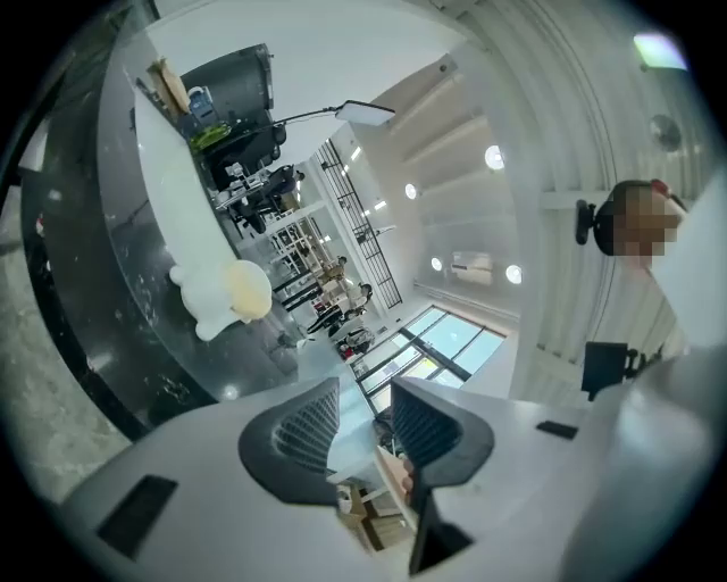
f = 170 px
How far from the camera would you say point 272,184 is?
Approximately 1837 millimeters.
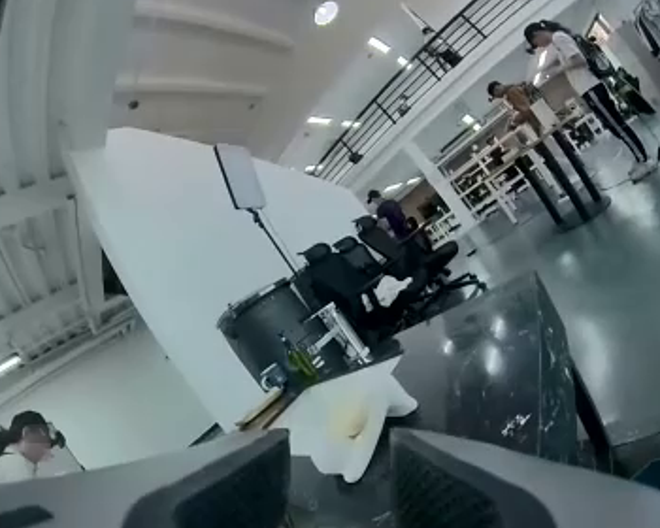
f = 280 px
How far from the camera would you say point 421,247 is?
Approximately 2506 millimeters.
